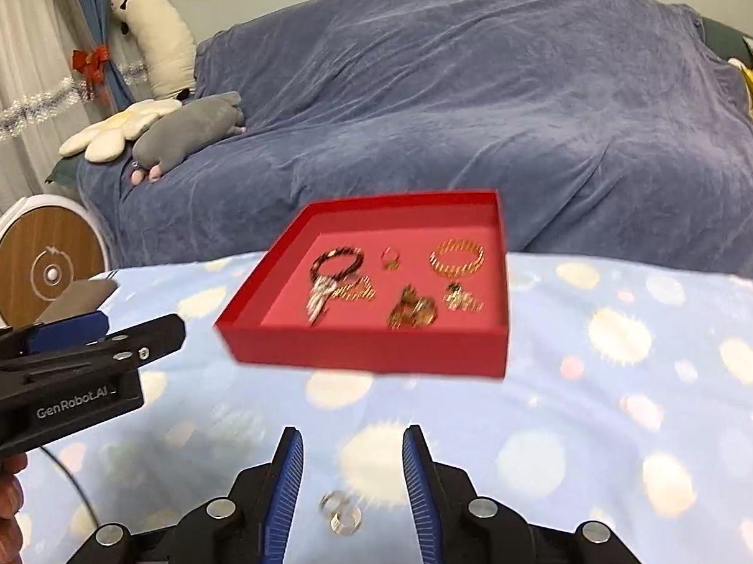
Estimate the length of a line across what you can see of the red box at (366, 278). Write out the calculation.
Physical size ≈ 25.3 cm
Endpoints: (250, 274), (506, 285)
Size in the image = √((506 − 250)² + (285 − 274)²) = 256 px
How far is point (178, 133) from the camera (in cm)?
103.4
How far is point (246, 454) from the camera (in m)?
0.267
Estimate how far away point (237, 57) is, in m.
1.214
